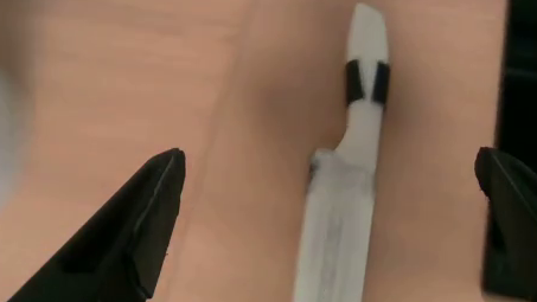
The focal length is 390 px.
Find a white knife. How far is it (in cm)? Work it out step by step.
Position in the image: (336, 251)
Edge pixels: (309, 186), (374, 194)
Size in pixels = √((374 - 309)² + (194 - 186)²) = 65 px
Actual size ≈ 4.4 cm
Distance from the camera = focal length · actual size / size in pixels = 390 · 4.4 / 65 = 26.4 cm
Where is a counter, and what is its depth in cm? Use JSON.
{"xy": [164, 26], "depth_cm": 32.4}
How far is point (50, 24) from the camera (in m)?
0.328
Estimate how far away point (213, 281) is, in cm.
26.5
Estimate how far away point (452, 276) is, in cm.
26.0
